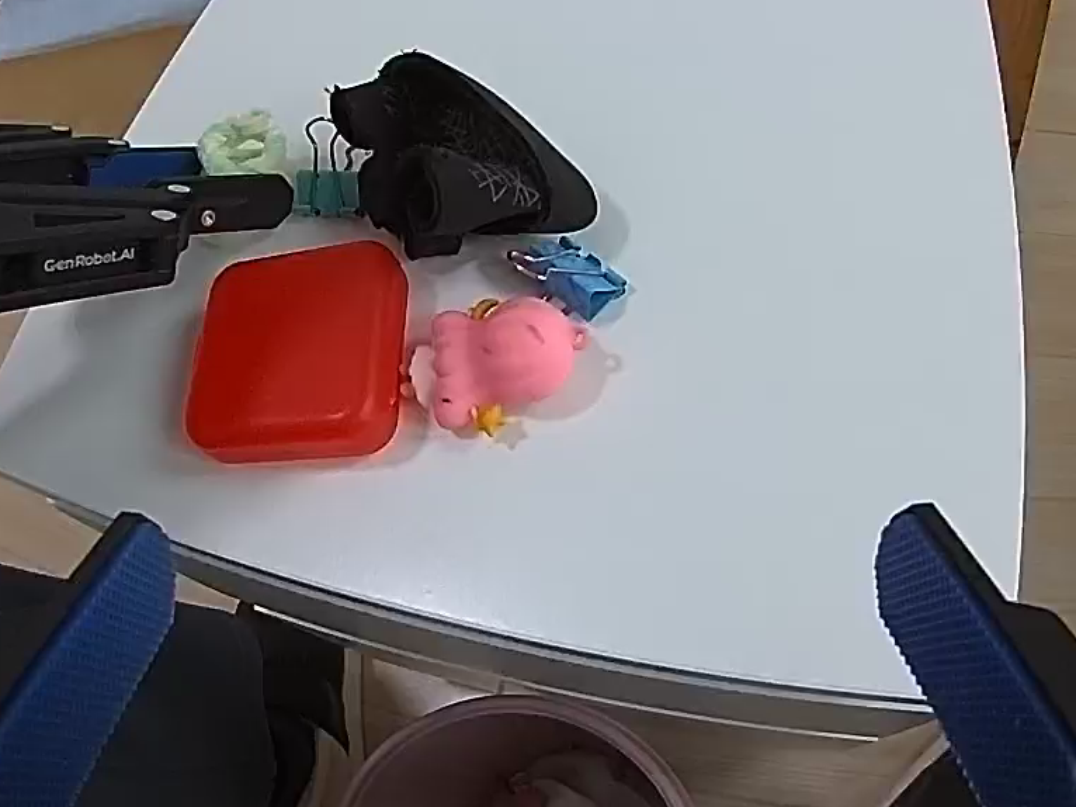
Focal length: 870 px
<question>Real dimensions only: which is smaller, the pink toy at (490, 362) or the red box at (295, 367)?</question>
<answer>the pink toy</answer>
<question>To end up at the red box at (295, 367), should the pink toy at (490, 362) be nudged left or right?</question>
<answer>left</answer>
